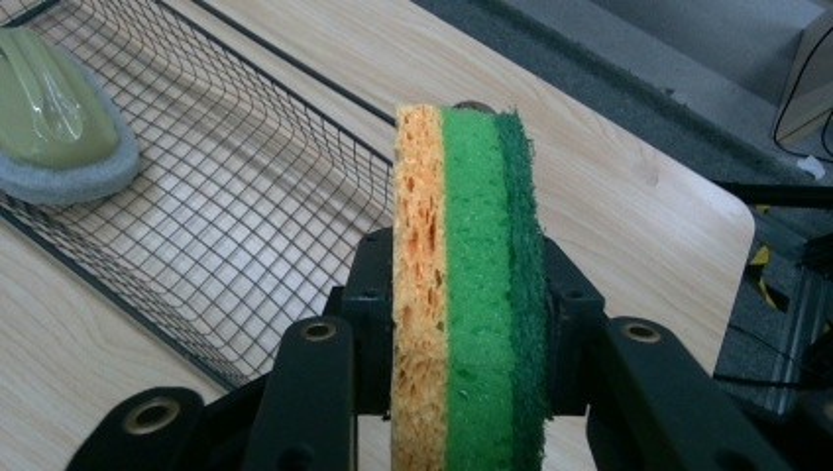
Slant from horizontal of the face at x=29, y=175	15°
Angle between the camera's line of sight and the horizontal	67°
